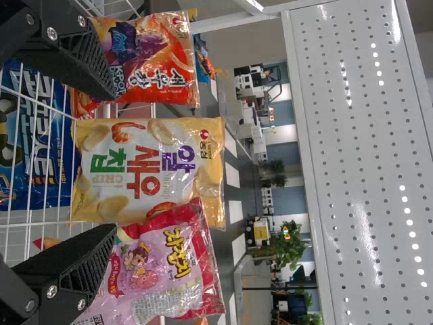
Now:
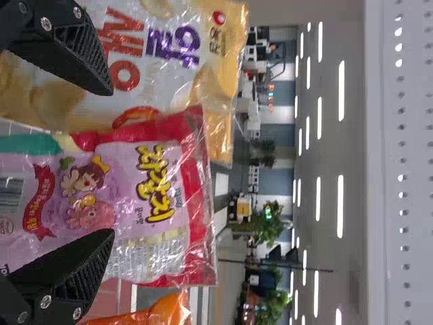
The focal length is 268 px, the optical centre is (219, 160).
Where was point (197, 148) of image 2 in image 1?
[200, 225]
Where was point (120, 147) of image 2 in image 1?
[154, 234]
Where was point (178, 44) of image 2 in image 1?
[181, 158]
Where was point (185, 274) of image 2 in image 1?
[203, 307]
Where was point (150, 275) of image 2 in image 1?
[181, 311]
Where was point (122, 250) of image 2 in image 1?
[163, 297]
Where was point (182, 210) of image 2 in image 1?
[196, 267]
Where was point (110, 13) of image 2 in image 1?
[138, 149]
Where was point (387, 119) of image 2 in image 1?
[321, 189]
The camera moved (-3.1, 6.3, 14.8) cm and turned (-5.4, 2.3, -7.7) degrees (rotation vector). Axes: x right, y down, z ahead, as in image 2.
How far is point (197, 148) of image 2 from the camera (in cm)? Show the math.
Same point in image 1: (200, 225)
Lens distortion: small
Without the rotation = (200, 225) rotated by (5.4, -2.3, 7.7) degrees = (183, 195)
Parallax in y = 195 - 148 = 47 px
Pixels from centre = 195 - 160 = 35 px
Depth = (focal length × move down - pixels from centre × move ahead) / parallax = (268 × 6.3 - 35 × 14.8) / 47 = (1688.4 - 518) / 47 = 1170.4 / 47 = 24.9 cm
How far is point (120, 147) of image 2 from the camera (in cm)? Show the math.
Same point in image 1: (154, 234)
Lens distortion: small
Without the rotation = (154, 234) rotated by (5.4, -2.3, 7.7) degrees = (136, 198)
Parallax in y = 198 - 147 = 51 px
Pixels from centre = 198 - 160 = 38 px
Depth = (focal length × move down - pixels from centre × move ahead) / parallax = (268 × 6.3 - 38 × 14.8) / 51 = (1688.4 - 562.4) / 51 = 1126 / 51 = 22.1 cm
